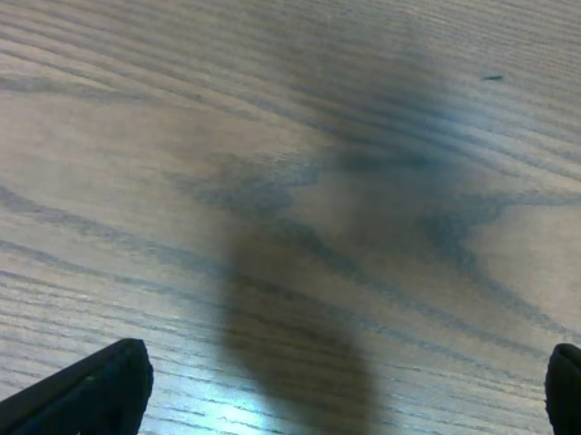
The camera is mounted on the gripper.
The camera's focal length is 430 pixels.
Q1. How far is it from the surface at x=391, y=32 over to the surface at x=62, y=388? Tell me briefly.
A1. ~21.0 centimeters

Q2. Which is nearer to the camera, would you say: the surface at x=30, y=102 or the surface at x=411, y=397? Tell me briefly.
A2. Looks like the surface at x=411, y=397.

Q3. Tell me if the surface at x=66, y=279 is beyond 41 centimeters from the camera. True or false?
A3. false

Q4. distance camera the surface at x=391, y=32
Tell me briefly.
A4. Maybe 21.7 centimeters.

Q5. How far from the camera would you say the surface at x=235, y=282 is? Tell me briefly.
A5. Maybe 19.8 centimeters.

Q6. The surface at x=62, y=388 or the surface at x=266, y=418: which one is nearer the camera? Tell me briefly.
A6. The surface at x=62, y=388 is in front.

